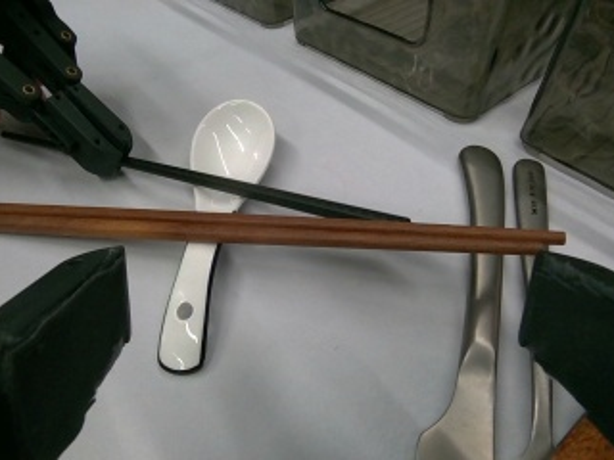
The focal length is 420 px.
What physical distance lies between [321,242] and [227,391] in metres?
0.06

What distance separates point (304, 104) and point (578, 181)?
0.14 meters

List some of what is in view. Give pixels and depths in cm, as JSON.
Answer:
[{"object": "brown chopsticks", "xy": [259, 230], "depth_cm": 15.6}, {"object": "spoon", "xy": [225, 144], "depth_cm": 20.4}, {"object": "black chopstick", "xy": [269, 196], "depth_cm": 17.8}]

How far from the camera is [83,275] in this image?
6.7cm

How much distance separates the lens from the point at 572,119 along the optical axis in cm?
18.2

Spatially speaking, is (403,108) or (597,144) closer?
(597,144)

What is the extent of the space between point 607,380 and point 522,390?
73 mm

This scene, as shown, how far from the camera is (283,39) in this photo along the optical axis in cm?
30.6

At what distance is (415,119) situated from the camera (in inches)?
9.04

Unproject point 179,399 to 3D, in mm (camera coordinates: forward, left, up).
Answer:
(137, 43, -57)

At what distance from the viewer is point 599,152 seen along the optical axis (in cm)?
18.0

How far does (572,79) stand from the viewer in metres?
0.17

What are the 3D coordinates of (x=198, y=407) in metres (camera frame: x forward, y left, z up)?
(0.135, 0.036, -0.058)

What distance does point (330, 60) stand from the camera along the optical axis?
10.96 inches

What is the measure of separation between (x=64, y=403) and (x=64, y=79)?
0.19 metres

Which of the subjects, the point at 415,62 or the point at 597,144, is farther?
the point at 415,62

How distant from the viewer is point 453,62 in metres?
0.21

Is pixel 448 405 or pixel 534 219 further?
pixel 534 219
